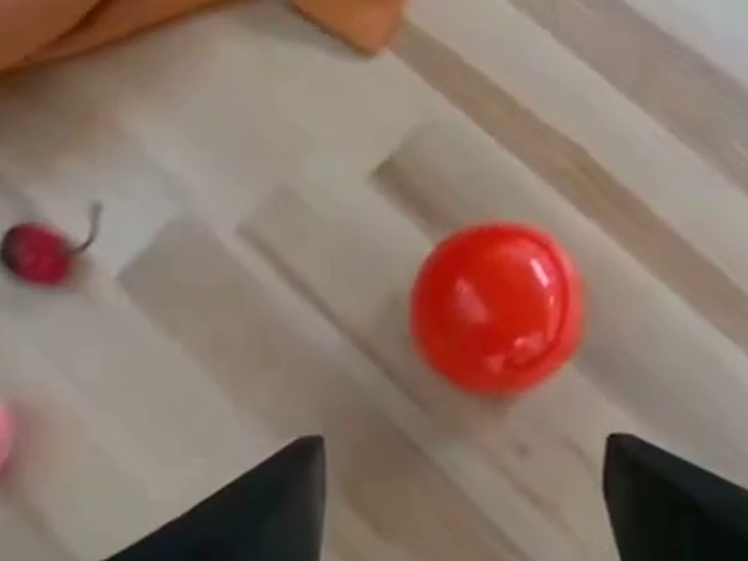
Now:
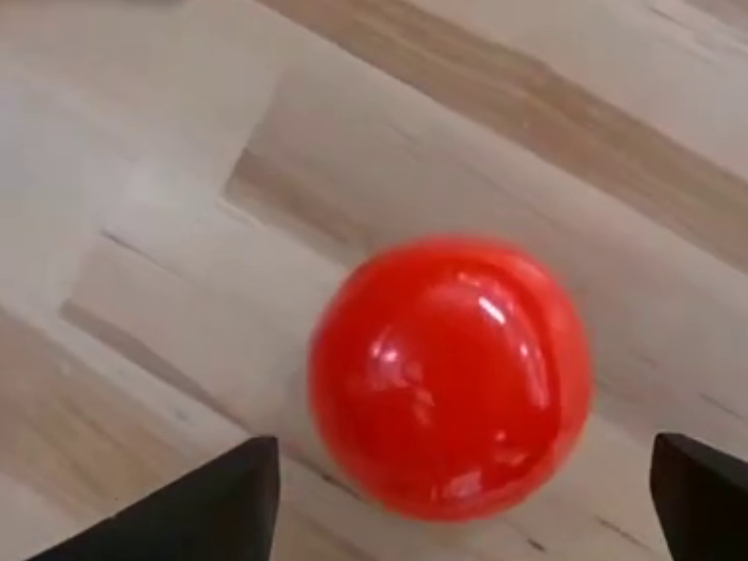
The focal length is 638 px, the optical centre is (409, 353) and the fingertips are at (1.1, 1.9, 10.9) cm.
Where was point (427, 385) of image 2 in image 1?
[489, 302]
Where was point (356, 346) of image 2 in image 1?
[450, 273]
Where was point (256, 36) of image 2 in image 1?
[410, 92]
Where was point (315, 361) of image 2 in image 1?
[418, 281]
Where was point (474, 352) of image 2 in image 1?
[521, 288]
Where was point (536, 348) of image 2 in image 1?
[557, 300]
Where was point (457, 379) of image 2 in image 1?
[508, 302]
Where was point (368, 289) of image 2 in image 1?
[459, 244]
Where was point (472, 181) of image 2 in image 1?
[526, 210]
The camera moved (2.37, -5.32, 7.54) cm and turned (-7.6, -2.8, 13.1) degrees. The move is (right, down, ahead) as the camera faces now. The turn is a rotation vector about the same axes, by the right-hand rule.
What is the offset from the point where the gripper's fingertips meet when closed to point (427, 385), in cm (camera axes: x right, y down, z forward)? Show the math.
Match in image 1: (489, 302)
Lens distortion: small
With the camera's turn undone = (489, 302) rotated by (7.6, 2.8, -13.1) degrees = (499, 194)
Parallax in y = 194 - 385 = -191 px
Pixels from centre = 194 - 353 = -159 px
Depth = (focal length * move down - pixels from centre * move ahead) / parallax = (638 * (-5.32) - (-159) * 7.54) / (-191) = (-3394.16 - (-1198.86)) / (-191) = -2195.3 / (-191) = 11.5 cm
Right of the camera = (x - centre x) * depth / focal length = (427 - 409) * 11.5 / 638 = 0.3 cm
Down from the camera = (y - centre y) * depth / focal length = (385 - 353) * 11.5 / 638 = 0.6 cm
Offset = (right, down, depth) - fingertips = (0.3, 0.6, 11.5) - (1.1, 1.9, 10.9) = (-0.8, -1.3, 0.6) cm
Between the fingers? maybe
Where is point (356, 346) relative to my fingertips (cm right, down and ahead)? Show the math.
Match in image 1: (450, 273)
Lens distortion: small
With the camera's turn undone = (450, 273) rotated by (7.6, 2.8, -13.1) degrees = (453, 174)
Parallax in y = 174 - 346 = -172 px
Pixels from centre = 174 - 353 = -179 px
Depth = (focal length * move down - pixels from centre * move ahead) / parallax = (638 * (-5.32) - (-179) * 7.54) / (-172) = (-3394.16 - (-1349.66)) / (-172) = -2044.5 / (-172) = 11.9 cm
Right of the camera = (x - centre x) * depth / focal length = (356 - 409) * 11.9 / 638 = -1.0 cm
Down from the camera = (y - centre y) * depth / focal length = (346 - 353) * 11.9 / 638 = -0.1 cm
Offset = (right, down, depth) - fingertips = (-1.0, -0.1, 11.9) - (1.1, 1.9, 10.9) = (-2.1, -2.0, 1.0) cm
Between the fingers? no
